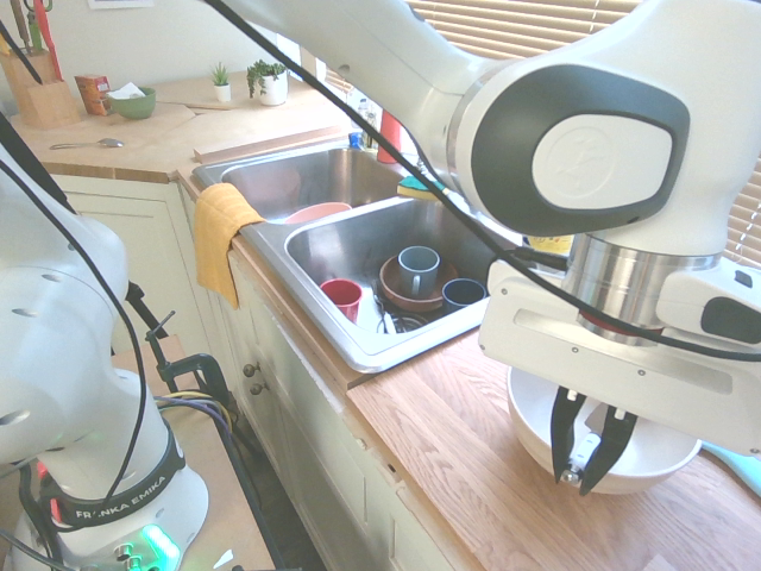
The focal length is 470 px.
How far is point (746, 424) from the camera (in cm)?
28.6
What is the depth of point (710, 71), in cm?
23.1
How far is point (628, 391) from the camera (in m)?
0.325
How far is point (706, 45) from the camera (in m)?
0.228
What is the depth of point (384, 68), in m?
0.313
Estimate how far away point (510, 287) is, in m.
0.358
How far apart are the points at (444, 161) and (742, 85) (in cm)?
15.5
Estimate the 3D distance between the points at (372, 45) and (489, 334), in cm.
23.1
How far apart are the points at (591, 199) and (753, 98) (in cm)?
9.6
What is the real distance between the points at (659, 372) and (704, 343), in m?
0.039
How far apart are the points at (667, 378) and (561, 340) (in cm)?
7.0
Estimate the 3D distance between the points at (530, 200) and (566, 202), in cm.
1.8
